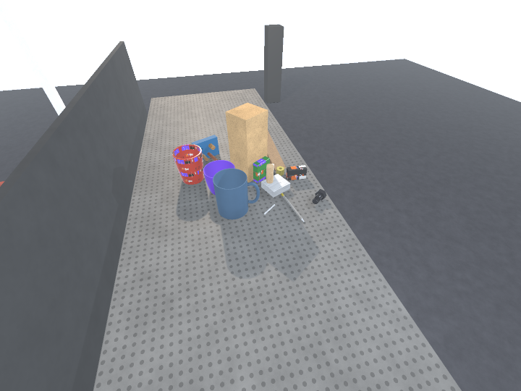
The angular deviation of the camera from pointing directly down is 48°.
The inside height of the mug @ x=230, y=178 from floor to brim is 4.8 inches.
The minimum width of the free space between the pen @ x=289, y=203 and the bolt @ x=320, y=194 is 2.5 inches.
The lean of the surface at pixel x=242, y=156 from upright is 0°.
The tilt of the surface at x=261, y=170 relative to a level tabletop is 90°.
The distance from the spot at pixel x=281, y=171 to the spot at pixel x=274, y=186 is 3.9 inches.
